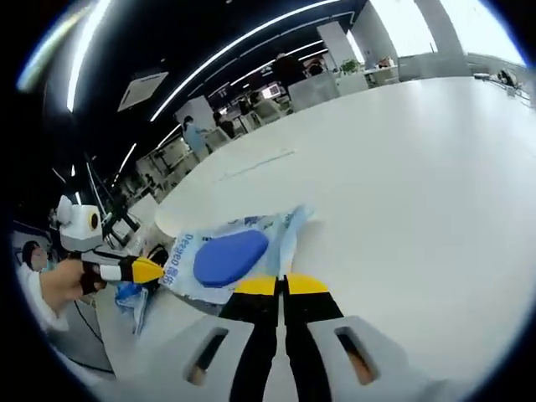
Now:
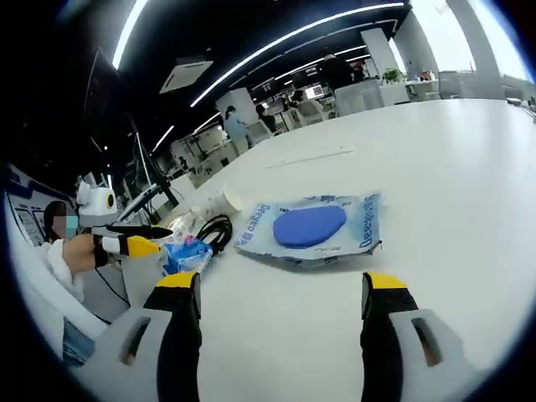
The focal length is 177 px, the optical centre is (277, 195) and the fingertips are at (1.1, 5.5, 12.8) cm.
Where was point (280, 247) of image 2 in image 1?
[199, 285]
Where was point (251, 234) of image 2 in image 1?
[176, 268]
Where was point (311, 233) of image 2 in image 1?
[228, 267]
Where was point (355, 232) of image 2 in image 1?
[271, 263]
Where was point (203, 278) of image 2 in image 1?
[143, 319]
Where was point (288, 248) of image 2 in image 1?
[206, 287]
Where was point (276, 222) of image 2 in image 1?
[198, 254]
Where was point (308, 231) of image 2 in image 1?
[225, 265]
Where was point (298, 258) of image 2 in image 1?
[210, 302]
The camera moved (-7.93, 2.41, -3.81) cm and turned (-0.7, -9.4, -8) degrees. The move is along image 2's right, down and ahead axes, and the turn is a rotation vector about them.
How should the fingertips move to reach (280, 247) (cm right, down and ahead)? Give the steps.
Same point in image 1: (199, 285)
Lens distortion: too large to triangulate
Depth by eye: about 22.4 cm
Right of the camera: about 0.3 cm
Down from the camera: about 6.8 cm
Offset = (right, down, depth) - fingertips = (0.3, 6.8, 22.4) - (1.1, 5.5, 12.8) = (-0.8, 1.3, 9.6) cm
Between the fingers? no
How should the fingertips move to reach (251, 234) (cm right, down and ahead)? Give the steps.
Same point in image 1: (176, 268)
Lens distortion: too large to triangulate
Depth by eye: about 27.4 cm
Right of the camera: about -4.1 cm
Down from the camera: about 6.2 cm
Offset = (right, down, depth) - fingertips = (-4.1, 6.2, 27.4) - (1.1, 5.5, 12.8) = (-5.2, 0.7, 14.6) cm
Between the fingers? no
